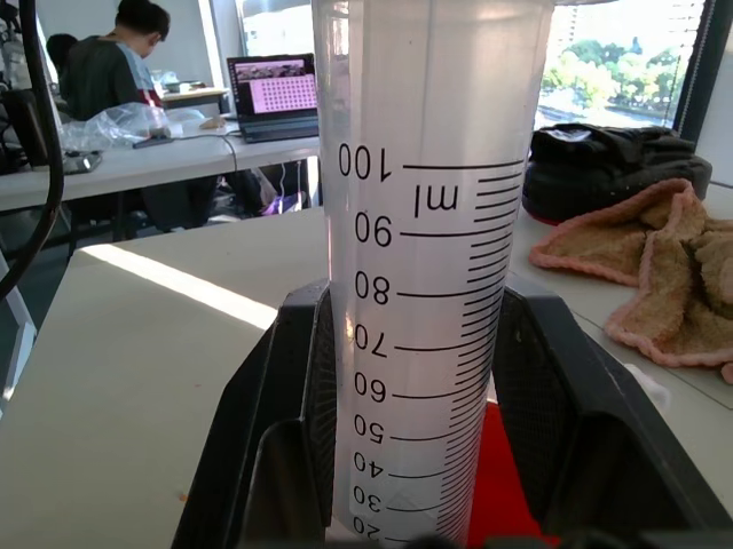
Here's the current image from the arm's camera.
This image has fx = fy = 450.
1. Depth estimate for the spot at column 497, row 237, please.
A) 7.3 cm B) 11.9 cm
A
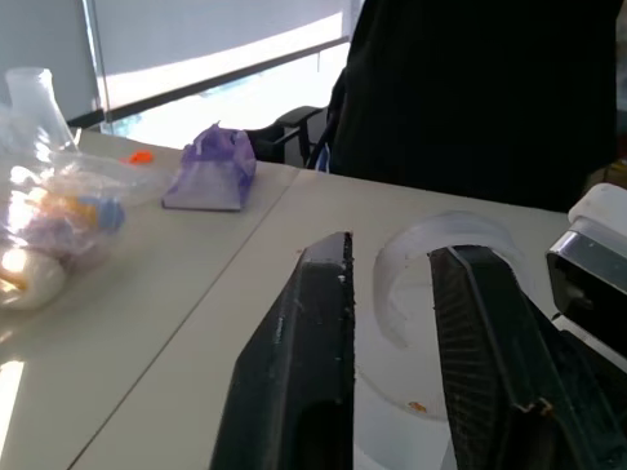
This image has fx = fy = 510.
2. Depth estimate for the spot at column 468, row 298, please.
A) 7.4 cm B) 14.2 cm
A
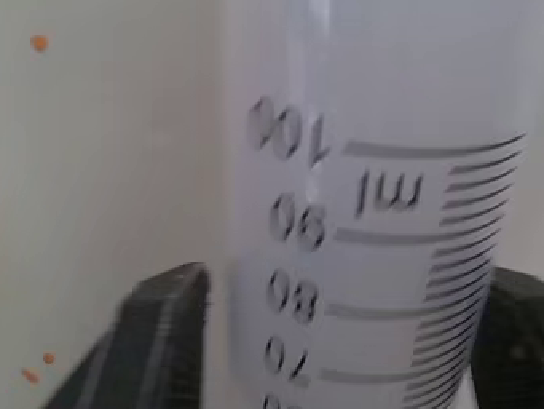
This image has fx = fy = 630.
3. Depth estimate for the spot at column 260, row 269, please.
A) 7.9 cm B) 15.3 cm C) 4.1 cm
A
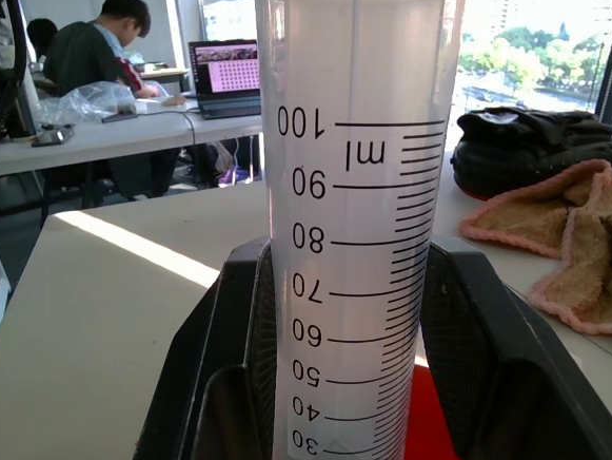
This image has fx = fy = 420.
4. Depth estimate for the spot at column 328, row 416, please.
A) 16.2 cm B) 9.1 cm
B
